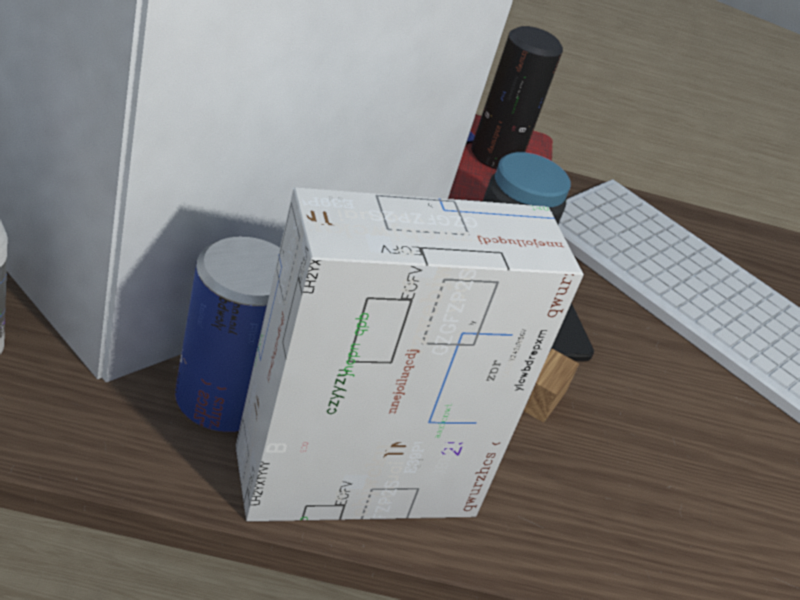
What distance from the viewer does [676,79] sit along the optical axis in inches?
138.16

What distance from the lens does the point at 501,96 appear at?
3.469 ft

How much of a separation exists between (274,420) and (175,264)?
0.491ft

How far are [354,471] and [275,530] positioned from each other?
64mm

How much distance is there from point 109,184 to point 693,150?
271.2 cm

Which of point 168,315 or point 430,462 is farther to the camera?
point 168,315

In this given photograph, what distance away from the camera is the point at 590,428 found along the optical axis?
2.776 feet

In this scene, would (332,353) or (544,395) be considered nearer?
(332,353)

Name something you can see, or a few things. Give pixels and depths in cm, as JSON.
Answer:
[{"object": "block", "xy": [550, 385], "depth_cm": 82.6}, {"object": "box", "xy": [397, 354], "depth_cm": 63.0}]

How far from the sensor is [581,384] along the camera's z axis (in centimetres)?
88.3

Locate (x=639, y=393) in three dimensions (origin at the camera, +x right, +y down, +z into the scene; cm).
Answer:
(19.1, 7.5, 89.2)

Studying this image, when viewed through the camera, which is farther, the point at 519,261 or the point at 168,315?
the point at 168,315

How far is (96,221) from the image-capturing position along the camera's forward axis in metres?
0.696

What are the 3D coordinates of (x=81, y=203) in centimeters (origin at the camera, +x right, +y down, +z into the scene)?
(-20.0, -6.1, 70.4)

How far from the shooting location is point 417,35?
2.490ft

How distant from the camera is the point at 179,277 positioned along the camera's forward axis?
0.746 meters

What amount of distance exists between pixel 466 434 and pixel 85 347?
0.270 meters

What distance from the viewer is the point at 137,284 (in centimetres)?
72.1
